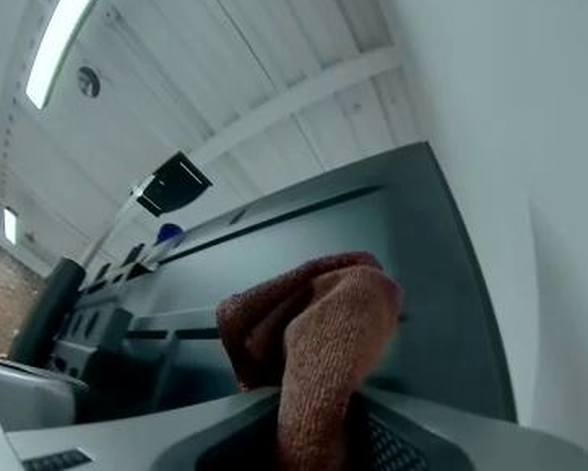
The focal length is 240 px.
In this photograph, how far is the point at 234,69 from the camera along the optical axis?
1.286 m

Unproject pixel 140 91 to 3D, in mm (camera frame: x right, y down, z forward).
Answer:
(-1021, -956, 1402)

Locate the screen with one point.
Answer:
(405, 236)

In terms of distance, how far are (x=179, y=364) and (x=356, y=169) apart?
0.297 metres

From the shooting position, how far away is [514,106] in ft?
0.787

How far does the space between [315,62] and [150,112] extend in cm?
113.4

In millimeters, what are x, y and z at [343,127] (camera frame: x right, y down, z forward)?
(295, -675, 1446)

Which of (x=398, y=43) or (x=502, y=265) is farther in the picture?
(x=398, y=43)

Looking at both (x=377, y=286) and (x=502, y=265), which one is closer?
(x=377, y=286)

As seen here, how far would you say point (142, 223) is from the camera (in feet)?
7.698

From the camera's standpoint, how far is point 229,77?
132.3 cm

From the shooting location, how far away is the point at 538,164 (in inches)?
8.76

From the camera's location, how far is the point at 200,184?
57.2 centimetres

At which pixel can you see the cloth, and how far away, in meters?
(315, 335), 0.087 meters

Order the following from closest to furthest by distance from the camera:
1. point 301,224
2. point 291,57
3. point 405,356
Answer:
point 405,356, point 301,224, point 291,57

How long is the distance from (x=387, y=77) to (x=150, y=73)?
4.639ft

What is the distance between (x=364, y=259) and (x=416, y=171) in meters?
0.178

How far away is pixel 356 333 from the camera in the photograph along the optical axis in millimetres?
85

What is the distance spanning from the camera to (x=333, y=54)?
1.161 meters
